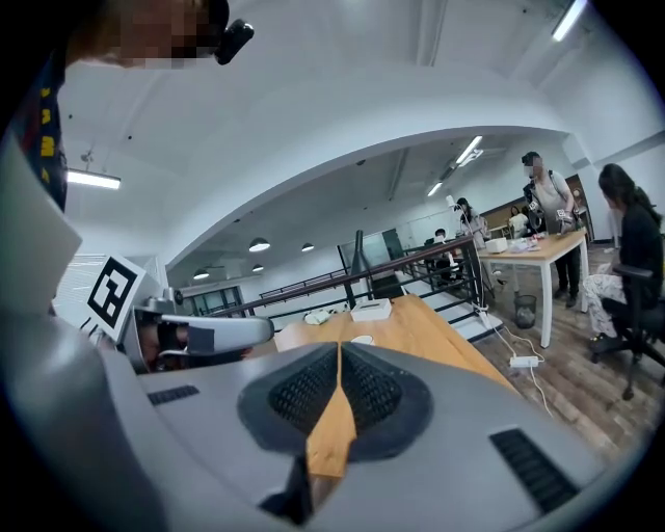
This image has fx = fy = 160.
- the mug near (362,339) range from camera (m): 0.48
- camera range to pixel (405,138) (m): 1.27
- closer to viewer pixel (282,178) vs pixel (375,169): pixel (282,178)
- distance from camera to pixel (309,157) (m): 1.46
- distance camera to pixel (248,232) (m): 5.20
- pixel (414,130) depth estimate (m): 1.23
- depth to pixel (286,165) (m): 1.51
